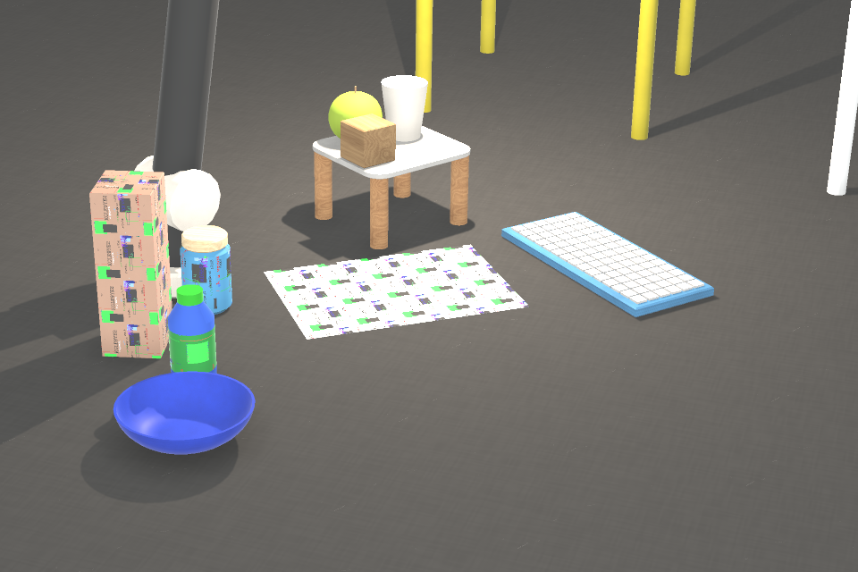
| point <710, 272> z distance from camera | 2.15 m. |
| the jar located at <207, 264> z-depth | 1.97 m. |
| viewer distance to point <324, 153> | 2.22 m. |
| depth reading for the keyboard located at <608, 264> | 2.13 m. |
| front-most of the box located at <131, 263>, point <401, 99> | The box located at <131, 263>. |
| real distance the jar located at <207, 264> to the keyboard located at <608, 264> | 0.54 m. |
